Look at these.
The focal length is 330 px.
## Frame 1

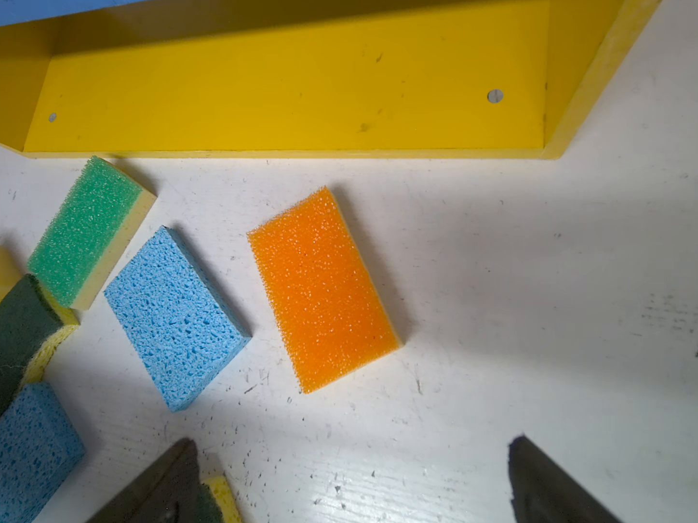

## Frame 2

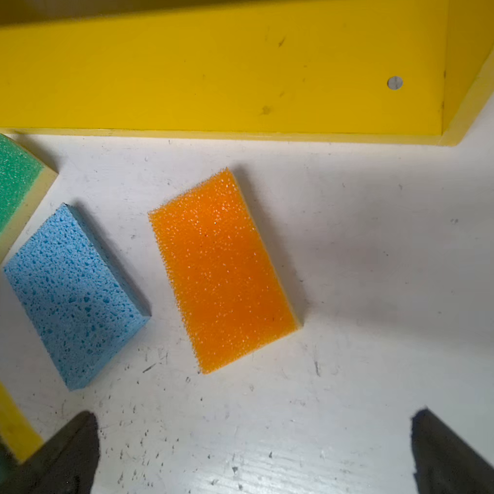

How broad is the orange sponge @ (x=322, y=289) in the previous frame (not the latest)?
About 6.9 centimetres.
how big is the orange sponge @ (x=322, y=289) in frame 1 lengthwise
About 11.4 centimetres.
